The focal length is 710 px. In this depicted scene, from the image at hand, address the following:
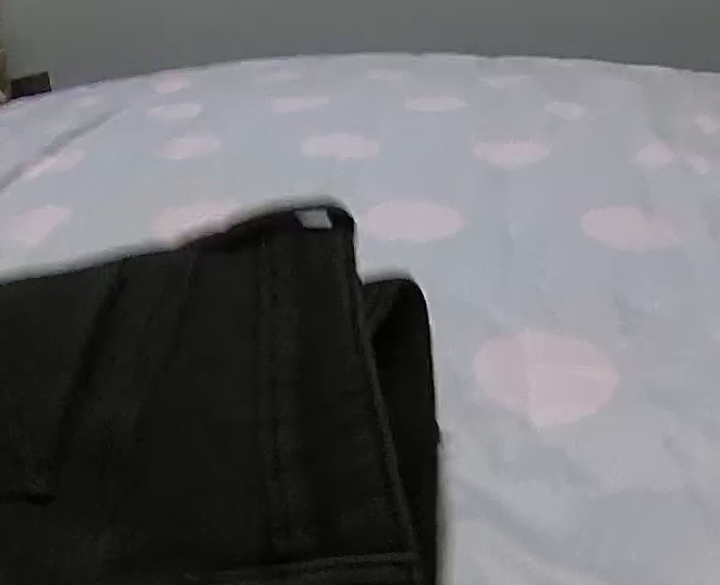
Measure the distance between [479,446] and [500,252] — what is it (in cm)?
18.1

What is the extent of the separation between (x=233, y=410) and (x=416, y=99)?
643 millimetres

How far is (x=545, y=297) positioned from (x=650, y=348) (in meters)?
0.068

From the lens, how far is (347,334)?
0.711 feet

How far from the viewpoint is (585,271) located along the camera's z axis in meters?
0.413

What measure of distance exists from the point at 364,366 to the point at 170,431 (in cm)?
5.8

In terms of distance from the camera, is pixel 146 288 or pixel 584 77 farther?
pixel 584 77

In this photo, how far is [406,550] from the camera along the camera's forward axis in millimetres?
161

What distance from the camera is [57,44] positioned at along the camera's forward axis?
1.872 m

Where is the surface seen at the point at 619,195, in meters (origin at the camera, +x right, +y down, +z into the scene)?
(0.194, -0.079, 0.522)

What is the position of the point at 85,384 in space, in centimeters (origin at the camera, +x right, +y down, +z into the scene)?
(-8.4, 2.6, 21.1)

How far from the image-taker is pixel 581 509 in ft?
0.819

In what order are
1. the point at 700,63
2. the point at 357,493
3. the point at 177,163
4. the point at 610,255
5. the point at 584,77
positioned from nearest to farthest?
the point at 357,493
the point at 610,255
the point at 177,163
the point at 584,77
the point at 700,63

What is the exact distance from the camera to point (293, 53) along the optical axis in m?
1.808

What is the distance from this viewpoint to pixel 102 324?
0.766ft

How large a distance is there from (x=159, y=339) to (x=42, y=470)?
0.057 meters

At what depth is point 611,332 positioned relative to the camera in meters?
0.354

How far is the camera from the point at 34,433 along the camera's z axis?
19.7 centimetres

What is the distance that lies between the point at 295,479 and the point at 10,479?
8.5 cm

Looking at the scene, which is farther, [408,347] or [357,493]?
[408,347]

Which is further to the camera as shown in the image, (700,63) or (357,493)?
(700,63)

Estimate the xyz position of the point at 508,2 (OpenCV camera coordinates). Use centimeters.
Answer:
(35.8, -73.0, 166.6)

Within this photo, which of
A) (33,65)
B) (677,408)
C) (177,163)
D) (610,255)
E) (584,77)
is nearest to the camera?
(677,408)
